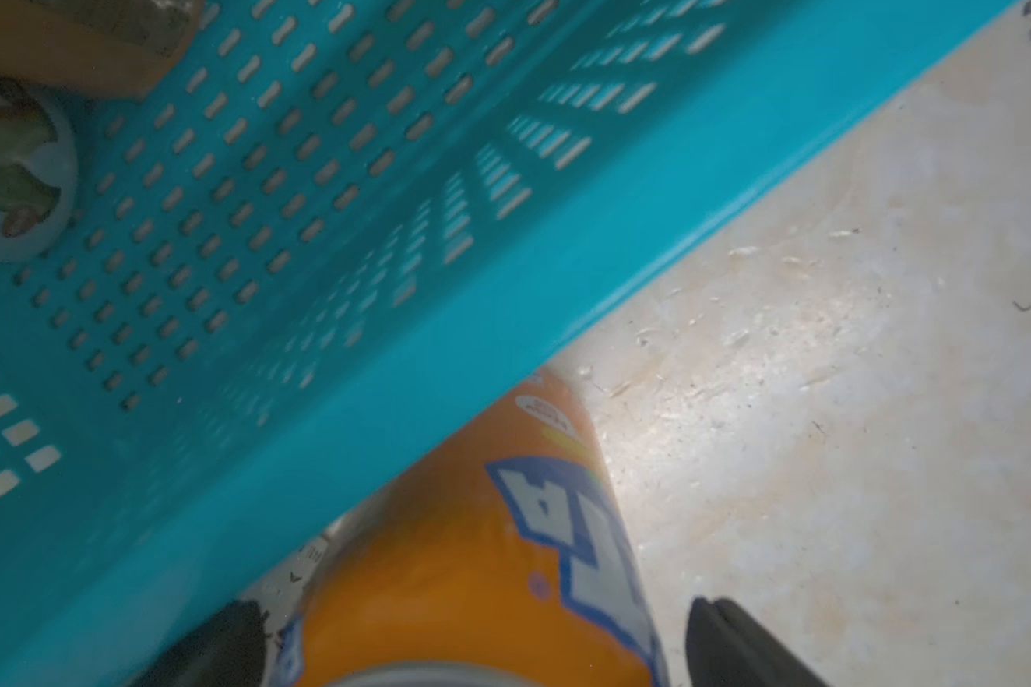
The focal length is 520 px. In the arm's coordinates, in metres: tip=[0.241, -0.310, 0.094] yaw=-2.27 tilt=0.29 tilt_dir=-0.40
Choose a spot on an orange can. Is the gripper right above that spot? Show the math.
Orange can: pixel (469, 635)
Where the gripper would land: (478, 430)
Offset right in the image: about 0.004 m
Offset up in the image: about 0.017 m (as if seen from straight overhead; perspective puts the point's pixel below the landing spot)
Image right, in the arm's axes = (cos(yaw), sin(yaw)) = (cos(-2.27), sin(-2.27)) = (-0.644, -0.765)
Image up, in the arm's axes = (-sin(yaw), cos(yaw)) = (0.765, -0.644)
Move = offset right * image right + offset up * image up = 0.004 * (-0.644, -0.765) + 0.017 * (0.765, -0.644) = (0.010, -0.014) m
Target = tip + move = (0.241, -0.310) + (0.010, -0.014) = (0.251, -0.324) m
Length of the move = sqrt(0.010^2 + (-0.014)^2) = 0.017 m
Lined up (within 0.02 m)? 0.017 < 0.02, so yes
